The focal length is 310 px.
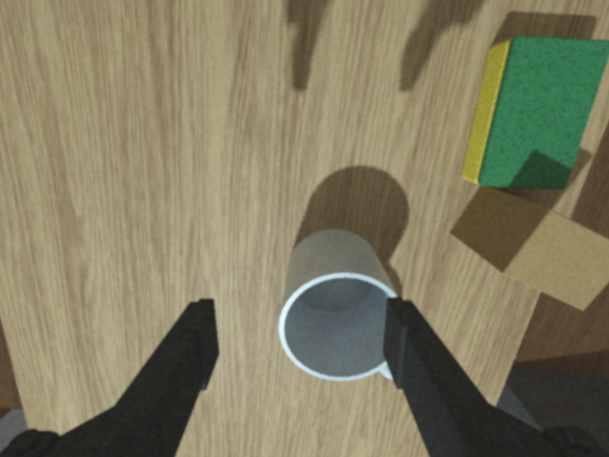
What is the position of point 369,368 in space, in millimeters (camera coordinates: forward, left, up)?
(214, -45, -96)

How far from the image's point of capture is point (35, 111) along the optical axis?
0.779 ft

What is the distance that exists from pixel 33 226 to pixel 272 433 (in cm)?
31.3

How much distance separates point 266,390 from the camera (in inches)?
12.79

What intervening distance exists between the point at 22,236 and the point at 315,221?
0.850ft

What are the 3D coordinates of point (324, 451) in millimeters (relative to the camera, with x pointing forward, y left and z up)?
(352, -22, -251)

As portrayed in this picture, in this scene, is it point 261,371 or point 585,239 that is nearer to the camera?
point 585,239

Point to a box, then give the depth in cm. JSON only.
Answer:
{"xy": [539, 247], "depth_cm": 18.9}

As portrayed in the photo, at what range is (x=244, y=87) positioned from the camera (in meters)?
0.231

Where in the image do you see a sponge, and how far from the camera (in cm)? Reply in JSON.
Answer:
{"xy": [534, 110], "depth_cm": 20.6}

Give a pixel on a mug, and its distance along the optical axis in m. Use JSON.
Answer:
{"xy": [335, 308], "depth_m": 0.287}

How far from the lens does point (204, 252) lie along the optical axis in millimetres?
275

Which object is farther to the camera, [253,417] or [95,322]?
[253,417]

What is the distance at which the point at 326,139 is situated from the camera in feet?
0.796

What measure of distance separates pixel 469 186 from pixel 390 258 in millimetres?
87

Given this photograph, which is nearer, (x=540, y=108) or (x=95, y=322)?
(x=540, y=108)

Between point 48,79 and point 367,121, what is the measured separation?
0.243 m

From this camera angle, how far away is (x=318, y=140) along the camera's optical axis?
0.243 m

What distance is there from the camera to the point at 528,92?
203 mm

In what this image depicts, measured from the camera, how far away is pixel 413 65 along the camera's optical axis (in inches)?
8.88
